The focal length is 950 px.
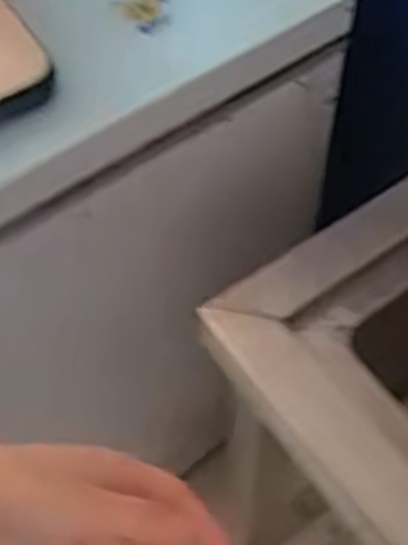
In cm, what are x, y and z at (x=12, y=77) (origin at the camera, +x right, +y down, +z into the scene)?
(-14.6, -14.8, 71.0)

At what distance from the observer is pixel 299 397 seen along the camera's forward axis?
2.302ft

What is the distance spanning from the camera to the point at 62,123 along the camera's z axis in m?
0.700

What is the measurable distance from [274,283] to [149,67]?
20.2 centimetres

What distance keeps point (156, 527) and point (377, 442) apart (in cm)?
24.9

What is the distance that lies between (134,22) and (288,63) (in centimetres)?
13.4

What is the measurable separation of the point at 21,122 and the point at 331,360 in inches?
11.40

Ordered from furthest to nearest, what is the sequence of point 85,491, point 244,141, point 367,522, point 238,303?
point 244,141
point 238,303
point 367,522
point 85,491

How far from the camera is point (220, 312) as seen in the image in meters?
0.721

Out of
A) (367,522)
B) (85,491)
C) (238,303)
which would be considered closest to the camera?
(85,491)

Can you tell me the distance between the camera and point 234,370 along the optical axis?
717 millimetres

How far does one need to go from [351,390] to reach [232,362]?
86 millimetres

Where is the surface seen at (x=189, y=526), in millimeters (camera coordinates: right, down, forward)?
(-8, 127, 502)

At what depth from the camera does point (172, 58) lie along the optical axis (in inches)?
30.01

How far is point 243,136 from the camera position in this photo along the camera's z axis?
873mm

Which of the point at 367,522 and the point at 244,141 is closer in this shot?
the point at 367,522

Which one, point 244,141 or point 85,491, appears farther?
point 244,141

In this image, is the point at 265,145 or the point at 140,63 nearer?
the point at 140,63

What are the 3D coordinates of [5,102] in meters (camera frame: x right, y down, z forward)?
(-0.149, -0.127, 0.703)

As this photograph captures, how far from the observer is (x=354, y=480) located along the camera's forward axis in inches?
26.35

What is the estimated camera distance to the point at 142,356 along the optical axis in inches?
35.60

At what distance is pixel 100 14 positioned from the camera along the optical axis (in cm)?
79.4

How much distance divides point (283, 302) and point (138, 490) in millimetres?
276
